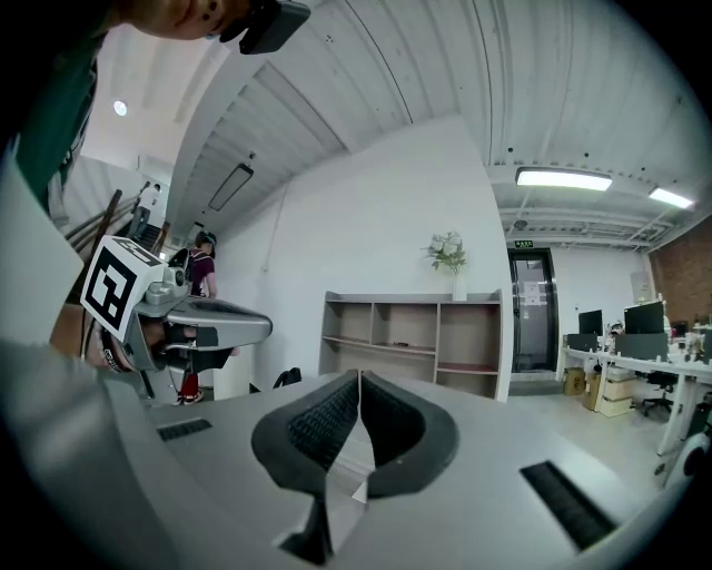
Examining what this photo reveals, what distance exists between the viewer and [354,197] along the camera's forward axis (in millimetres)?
1345

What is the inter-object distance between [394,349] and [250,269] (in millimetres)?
2018

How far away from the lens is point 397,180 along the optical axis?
3.839 ft

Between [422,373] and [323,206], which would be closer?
[422,373]

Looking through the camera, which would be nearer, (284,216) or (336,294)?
(336,294)

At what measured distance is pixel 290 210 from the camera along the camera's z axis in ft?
5.904

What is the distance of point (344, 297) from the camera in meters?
1.154

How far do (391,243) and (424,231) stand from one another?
0.742 feet

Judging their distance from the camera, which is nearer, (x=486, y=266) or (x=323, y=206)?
(x=486, y=266)

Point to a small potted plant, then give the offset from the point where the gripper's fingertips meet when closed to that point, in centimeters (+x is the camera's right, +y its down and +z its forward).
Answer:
(448, 252), offset (42.2, -19.8, 61.0)

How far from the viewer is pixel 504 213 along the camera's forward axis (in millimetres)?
2038

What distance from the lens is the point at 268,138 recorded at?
1.461 m

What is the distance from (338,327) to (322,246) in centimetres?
68.9

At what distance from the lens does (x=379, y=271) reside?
1074 millimetres

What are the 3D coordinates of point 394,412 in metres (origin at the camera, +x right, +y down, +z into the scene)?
(0.018, 0.066, 0.073)

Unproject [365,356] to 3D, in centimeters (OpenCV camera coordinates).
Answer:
(4.2, 45.6, 100.3)

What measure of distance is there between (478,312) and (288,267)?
5.075 ft

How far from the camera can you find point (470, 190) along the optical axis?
88.9cm
